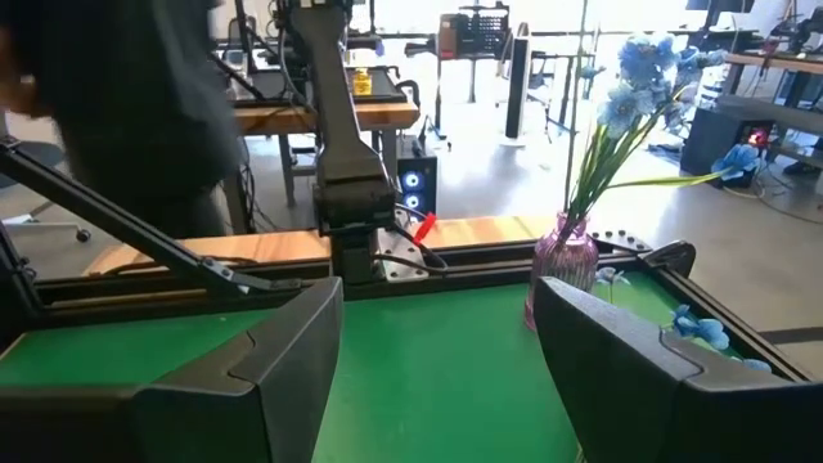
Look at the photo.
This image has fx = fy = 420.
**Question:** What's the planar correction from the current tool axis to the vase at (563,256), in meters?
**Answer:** right by 0.135 m; down by 0.109 m

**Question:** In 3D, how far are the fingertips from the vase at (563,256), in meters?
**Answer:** 0.316 m

